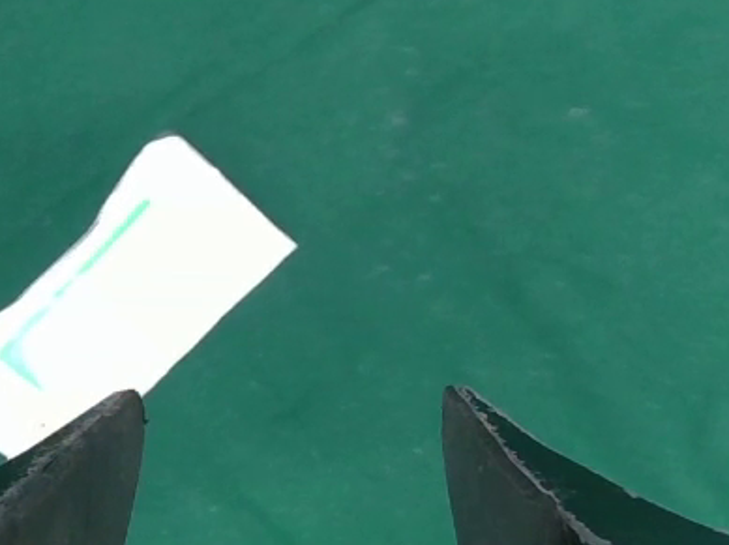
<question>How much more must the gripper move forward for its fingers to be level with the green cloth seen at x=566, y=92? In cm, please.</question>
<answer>13.8 centimeters</answer>
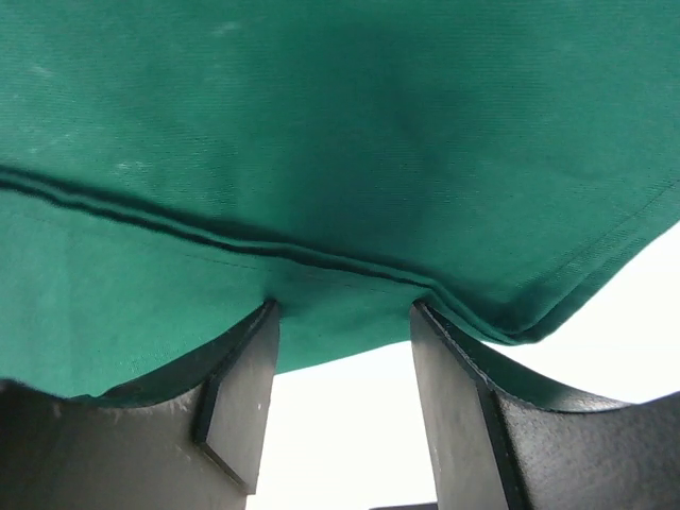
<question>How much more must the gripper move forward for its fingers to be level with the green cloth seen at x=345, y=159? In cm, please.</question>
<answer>2.0 centimeters</answer>
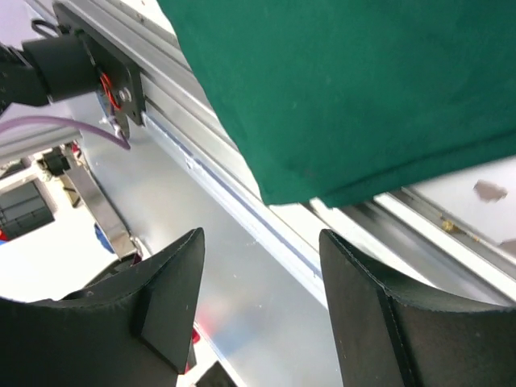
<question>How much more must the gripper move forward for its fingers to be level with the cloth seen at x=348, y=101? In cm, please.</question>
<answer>4.1 centimeters</answer>
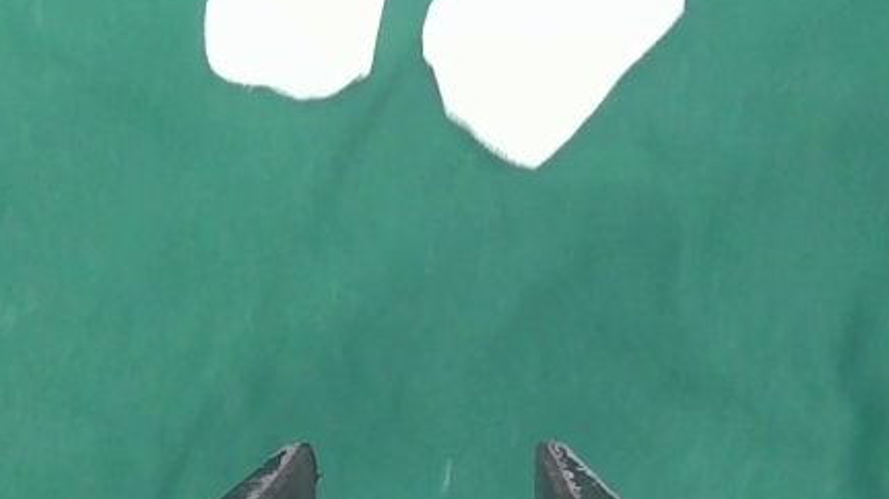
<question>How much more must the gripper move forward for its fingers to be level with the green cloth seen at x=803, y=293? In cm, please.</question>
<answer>7.7 centimeters</answer>
